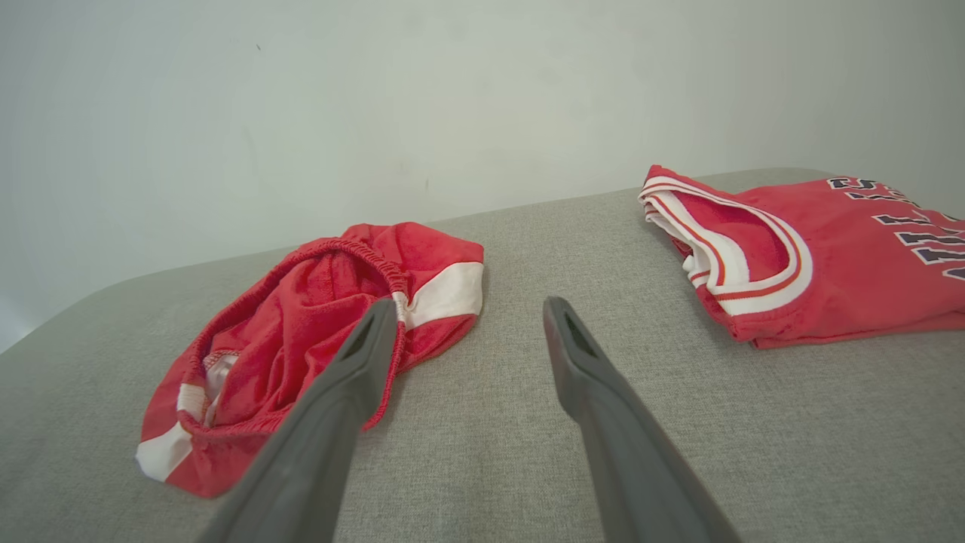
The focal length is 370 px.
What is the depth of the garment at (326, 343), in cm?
23.0
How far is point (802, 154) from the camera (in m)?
0.558
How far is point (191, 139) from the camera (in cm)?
60.5
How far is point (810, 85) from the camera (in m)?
0.508
